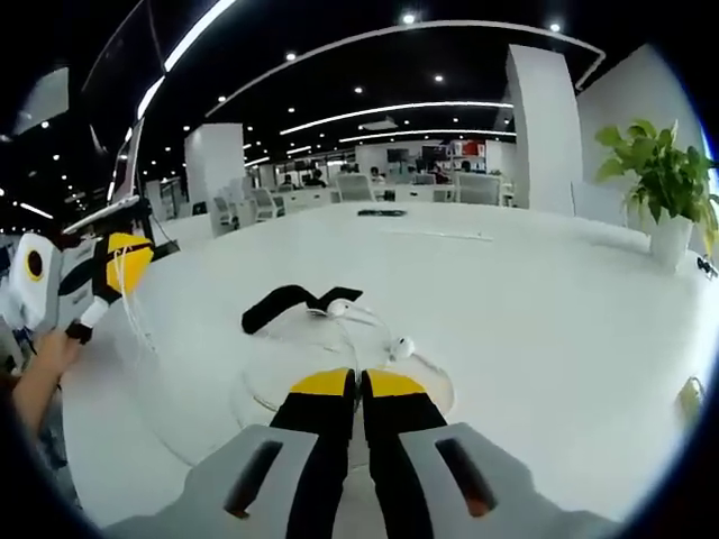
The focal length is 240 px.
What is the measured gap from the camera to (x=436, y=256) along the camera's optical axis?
34.3 cm

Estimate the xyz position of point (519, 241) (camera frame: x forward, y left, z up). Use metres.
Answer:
(0.399, -0.328, 0.051)

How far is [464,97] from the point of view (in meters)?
3.29

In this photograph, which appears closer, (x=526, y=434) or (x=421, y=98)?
(x=526, y=434)

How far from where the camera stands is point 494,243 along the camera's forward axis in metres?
0.40

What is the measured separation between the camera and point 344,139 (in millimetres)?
4770

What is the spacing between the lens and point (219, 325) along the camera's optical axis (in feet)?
0.66

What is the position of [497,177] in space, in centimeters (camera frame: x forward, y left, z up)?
(174.5, -124.2, 79.7)

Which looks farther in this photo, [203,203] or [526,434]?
[203,203]

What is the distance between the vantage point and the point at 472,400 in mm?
110

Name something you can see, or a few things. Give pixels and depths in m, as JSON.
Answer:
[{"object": "white desk", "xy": [539, 338], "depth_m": 0.144}]

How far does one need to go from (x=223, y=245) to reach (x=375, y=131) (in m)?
5.16

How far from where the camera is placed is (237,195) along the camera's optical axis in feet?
12.17

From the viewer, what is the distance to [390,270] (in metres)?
0.30

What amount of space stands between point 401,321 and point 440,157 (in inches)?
200.33

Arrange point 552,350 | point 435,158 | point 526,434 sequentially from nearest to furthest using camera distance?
point 526,434 → point 552,350 → point 435,158

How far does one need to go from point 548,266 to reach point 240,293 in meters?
0.43

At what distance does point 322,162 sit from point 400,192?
3.06 m
